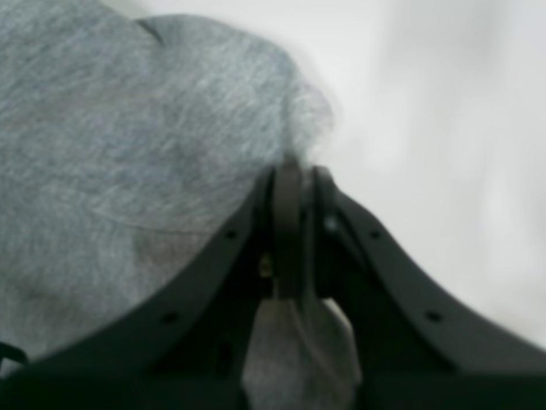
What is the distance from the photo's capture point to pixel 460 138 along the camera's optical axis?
0.393 ft

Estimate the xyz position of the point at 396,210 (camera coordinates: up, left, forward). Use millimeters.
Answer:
(-2, -50, 121)

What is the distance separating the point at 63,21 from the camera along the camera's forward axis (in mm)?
138

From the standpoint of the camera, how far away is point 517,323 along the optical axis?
104 mm

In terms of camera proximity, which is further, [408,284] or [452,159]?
[452,159]

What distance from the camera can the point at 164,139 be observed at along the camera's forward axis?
0.131 meters

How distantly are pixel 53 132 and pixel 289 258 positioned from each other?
11.6 cm

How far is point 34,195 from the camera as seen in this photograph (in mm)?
138

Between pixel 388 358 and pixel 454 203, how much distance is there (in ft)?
0.248

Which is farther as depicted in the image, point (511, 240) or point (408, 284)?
point (511, 240)

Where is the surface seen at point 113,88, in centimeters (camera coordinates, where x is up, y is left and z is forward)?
(4.9, 6.6, 13.8)

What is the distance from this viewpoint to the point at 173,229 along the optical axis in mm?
128

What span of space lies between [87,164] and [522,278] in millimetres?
176

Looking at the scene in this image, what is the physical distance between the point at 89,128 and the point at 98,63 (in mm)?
28

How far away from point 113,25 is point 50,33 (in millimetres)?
26

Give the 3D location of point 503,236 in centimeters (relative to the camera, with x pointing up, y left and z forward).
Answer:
(-1.2, -8.8, 11.0)

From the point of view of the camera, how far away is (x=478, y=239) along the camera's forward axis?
4.41 inches

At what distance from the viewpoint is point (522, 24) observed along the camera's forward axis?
122 mm

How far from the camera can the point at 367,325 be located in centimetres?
7.7

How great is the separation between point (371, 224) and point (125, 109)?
0.111 meters
